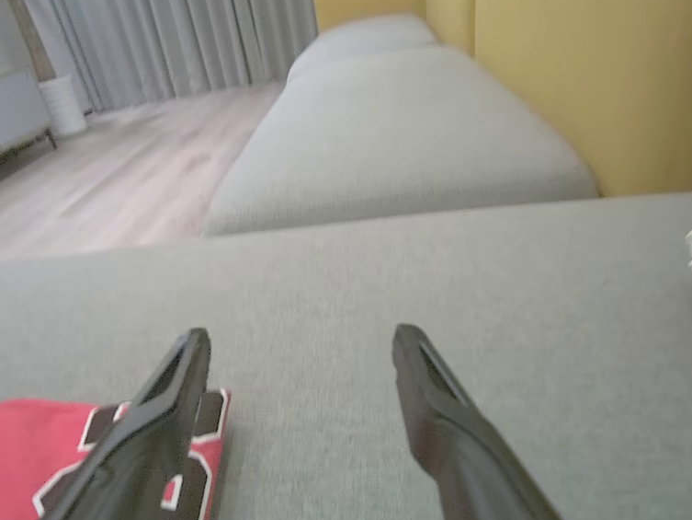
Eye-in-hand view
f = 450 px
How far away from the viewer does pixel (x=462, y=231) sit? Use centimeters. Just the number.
42.6

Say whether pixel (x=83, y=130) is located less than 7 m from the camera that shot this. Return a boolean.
true

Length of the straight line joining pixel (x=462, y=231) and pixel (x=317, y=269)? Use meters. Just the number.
0.137

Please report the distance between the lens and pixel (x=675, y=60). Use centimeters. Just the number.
52.2

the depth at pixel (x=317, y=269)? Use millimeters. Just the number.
391

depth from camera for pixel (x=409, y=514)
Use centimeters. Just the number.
20.3

